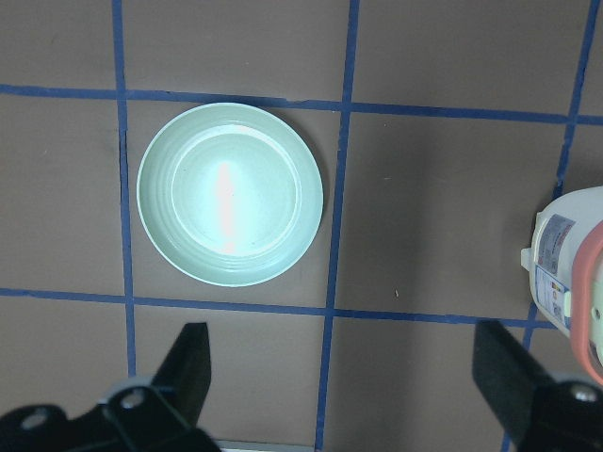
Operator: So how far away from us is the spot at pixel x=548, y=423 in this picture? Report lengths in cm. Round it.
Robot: Close to 10 centimetres.
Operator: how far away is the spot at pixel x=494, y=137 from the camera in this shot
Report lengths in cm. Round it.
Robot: Close to 47 centimetres.
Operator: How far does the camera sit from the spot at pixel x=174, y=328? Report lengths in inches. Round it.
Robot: The camera is 21 inches from the spot at pixel x=174, y=328.
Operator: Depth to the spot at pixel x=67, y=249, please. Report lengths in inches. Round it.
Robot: The spot at pixel x=67, y=249 sits about 20 inches away.
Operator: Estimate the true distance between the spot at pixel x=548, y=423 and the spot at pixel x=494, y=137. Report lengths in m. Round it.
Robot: ~0.43 metres
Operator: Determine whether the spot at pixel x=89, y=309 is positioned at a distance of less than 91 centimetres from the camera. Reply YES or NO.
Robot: YES
